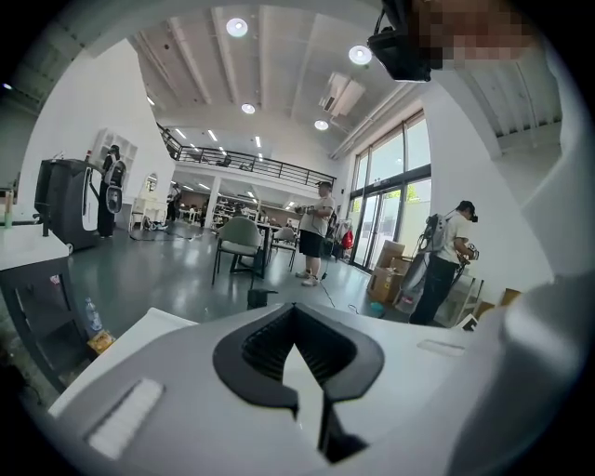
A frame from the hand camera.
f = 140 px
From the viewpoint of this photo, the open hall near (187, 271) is 1.52 m away.
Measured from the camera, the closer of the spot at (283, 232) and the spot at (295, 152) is the spot at (283, 232).
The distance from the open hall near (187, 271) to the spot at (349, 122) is 6.87 m.
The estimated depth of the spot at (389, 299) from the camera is 1.80 m.
